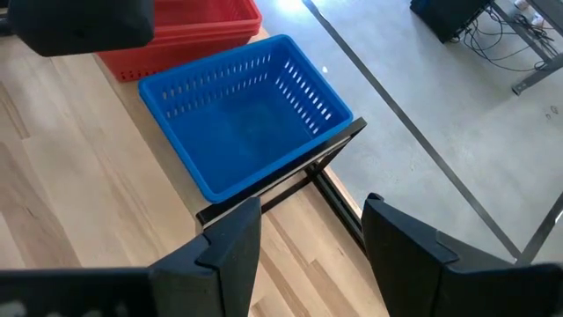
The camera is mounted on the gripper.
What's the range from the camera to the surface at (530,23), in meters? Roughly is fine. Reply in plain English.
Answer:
From the lens, the surface at (530,23) is about 2.49 m away.
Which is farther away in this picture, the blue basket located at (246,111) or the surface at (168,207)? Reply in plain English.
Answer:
Between the blue basket located at (246,111) and the surface at (168,207), the one lying at greater depth is the surface at (168,207).
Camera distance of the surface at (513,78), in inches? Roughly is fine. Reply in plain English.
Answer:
The surface at (513,78) sits 98 in from the camera.
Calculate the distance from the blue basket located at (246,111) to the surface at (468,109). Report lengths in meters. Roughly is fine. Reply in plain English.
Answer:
From the blue basket located at (246,111) to the surface at (468,109) it is 2.27 m.
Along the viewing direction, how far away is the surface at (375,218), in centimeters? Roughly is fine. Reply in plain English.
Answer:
The surface at (375,218) is at a depth of 9 cm.
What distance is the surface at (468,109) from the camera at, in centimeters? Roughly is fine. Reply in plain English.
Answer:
The distance from the camera to the surface at (468,109) is 210 cm.
